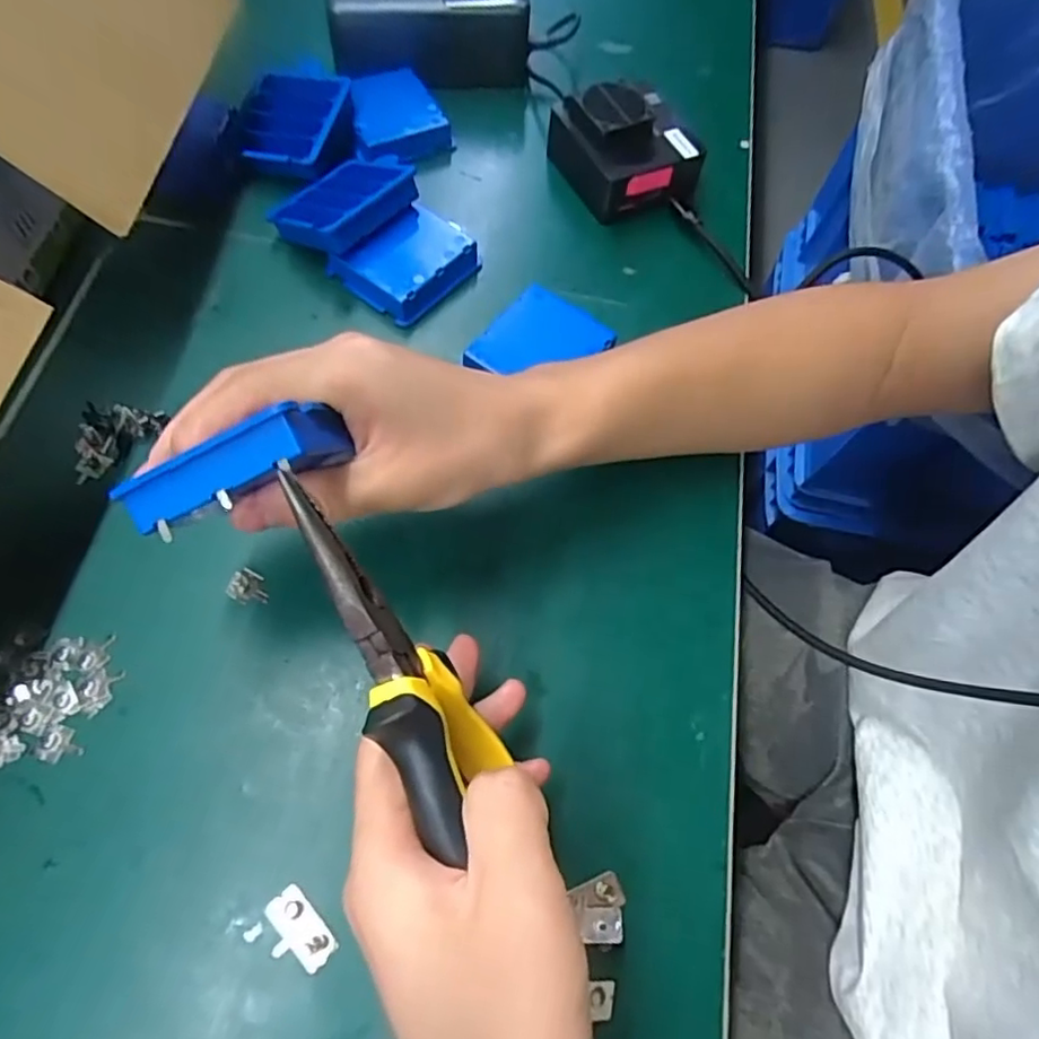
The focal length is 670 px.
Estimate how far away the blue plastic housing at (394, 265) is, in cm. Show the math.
Endpoints: (363, 301), (457, 224)
Real size ≈ 7.0 cm
Size in pixels = √((457 − 363)² + (301 − 224)²) = 122 px
Depth = focal length × real size / size in pixels = 670 × 7.0 / 122 = 38.4 cm
